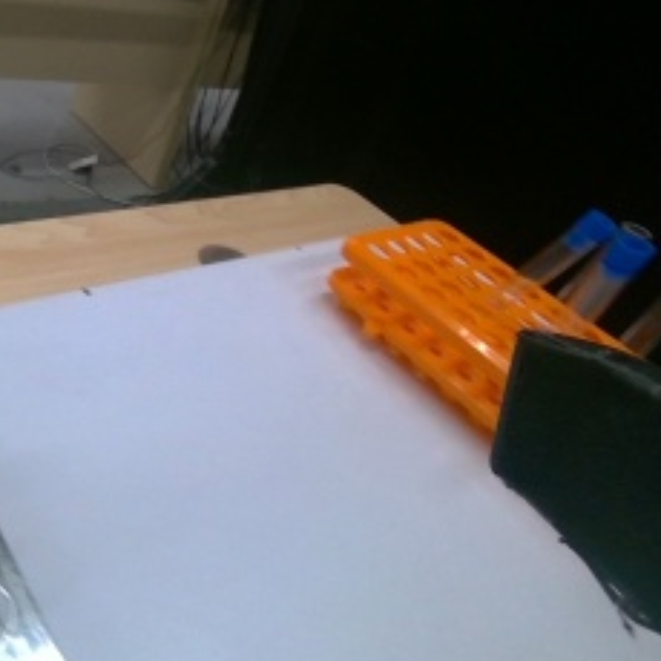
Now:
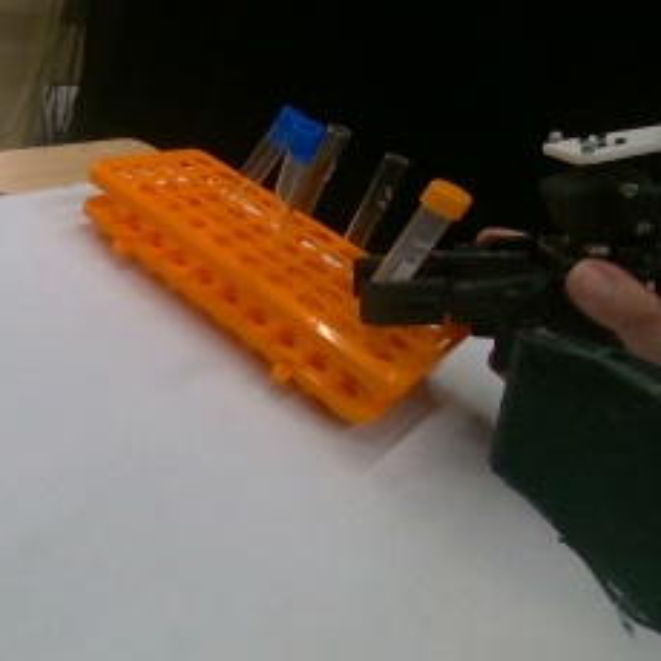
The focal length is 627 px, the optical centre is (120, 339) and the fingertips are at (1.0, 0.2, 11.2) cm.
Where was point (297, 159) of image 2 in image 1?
[614, 276]
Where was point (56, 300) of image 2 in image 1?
[315, 385]
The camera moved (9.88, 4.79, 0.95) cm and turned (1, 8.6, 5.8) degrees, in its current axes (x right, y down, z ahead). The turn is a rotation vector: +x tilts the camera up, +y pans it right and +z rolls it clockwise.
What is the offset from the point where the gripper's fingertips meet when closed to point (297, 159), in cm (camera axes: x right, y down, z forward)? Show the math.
Same point in image 1: (614, 276)
Lens distortion: small
With the camera's turn undone = (614, 276) rotated by (-1, -8.6, -5.8) degrees = (469, 252)
Shift in x = 469 - 297 = 172 px
Pixels from centre = 469 - 120 = 349 px
Depth = (focal length · move right - pixels from centre · move ahead) / shift = (627 · 9.88 - 349 · 0.95) / 172 = (6194.76 - 331.55) / 172 = 5863.21 / 172 = 34.1 cm
Right of the camera = (x - centre x) · depth / focal length = (297 - 120) · 34.1 / 627 = 9.6 cm
Down from the camera = (y - centre y) · depth / focal length = (159 - 339) · 34.1 / 627 = -9.8 cm
From the fingertips = (right, down, depth) - fingertips = (9.6, -9.8, 34.1) - (1.0, 0.2, 11.2) = (8.6, -10.0, 22.9) cm
Between the fingers? no
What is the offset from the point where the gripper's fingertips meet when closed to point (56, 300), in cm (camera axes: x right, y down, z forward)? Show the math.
Same point in image 1: (315, 385)
Lens distortion: small
With the camera's turn undone = (315, 385) rotated by (-1, -8.6, -5.8) degrees = (220, 380)
Shift in x = 220 - 56 = 164 px
Pixels from centre = 220 - 120 = 100 px
Depth = (focal length · move right - pixels from centre · move ahead) / shift = (627 · 9.88 - 100 · 0.95) / 164 = (6194.76 - 95) / 164 = 6099.76 / 164 = 37.2 cm
Right of the camera = (x - centre x) · depth / focal length = (56 - 120) · 37.2 / 627 = -3.8 cm
Down from the camera = (y - centre y) · depth / focal length = (300 - 339) · 37.2 / 627 = -2.3 cm
From the fingertips = (right, down, depth) - fingertips = (-3.8, -2.3, 37.2) - (1.0, 0.2, 11.2) = (-4.8, -2.5, 26.0) cm
Between the fingers? no
